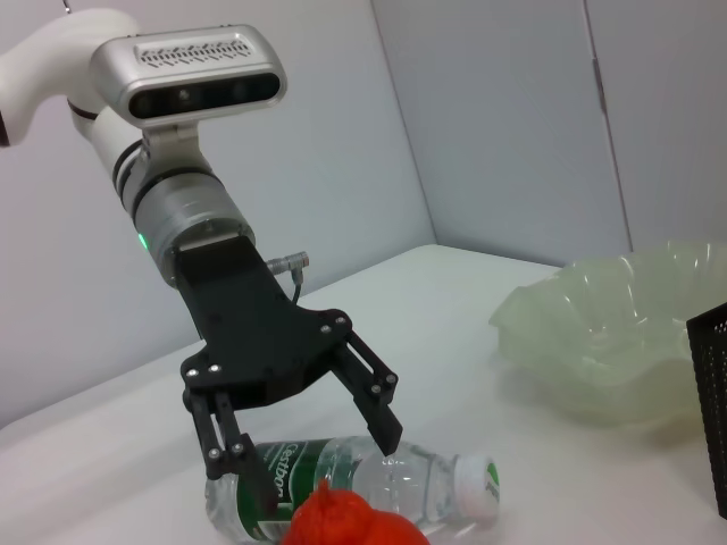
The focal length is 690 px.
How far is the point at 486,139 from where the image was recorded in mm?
788

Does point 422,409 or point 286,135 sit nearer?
point 422,409

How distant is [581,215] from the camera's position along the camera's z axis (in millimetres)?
691

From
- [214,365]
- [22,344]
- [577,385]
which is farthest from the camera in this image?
[22,344]

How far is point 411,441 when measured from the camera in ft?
1.661

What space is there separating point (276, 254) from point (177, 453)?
37.8cm

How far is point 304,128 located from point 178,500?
530mm

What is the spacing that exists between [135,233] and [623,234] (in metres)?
0.557

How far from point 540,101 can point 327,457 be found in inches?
17.35

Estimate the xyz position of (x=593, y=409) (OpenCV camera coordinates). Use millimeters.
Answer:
(148, 90, 462)

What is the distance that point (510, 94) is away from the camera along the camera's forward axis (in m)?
0.715

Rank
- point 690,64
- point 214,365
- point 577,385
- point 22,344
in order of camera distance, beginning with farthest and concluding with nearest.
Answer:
point 22,344 > point 690,64 > point 577,385 > point 214,365

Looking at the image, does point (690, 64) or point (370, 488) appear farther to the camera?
point (690, 64)

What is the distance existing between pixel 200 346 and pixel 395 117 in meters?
0.407

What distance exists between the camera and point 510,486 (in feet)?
1.390

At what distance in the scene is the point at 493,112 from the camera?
75.4cm

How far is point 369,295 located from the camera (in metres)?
0.856

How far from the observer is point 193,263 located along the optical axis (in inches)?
14.48

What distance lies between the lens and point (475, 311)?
0.707 metres

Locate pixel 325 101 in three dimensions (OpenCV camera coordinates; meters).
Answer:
(-0.060, -0.228, 0.910)

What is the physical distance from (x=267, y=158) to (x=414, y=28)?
24.4 centimetres

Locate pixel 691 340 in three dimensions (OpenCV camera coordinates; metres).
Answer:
(0.148, 0.031, 0.322)

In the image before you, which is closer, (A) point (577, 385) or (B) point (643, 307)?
(A) point (577, 385)
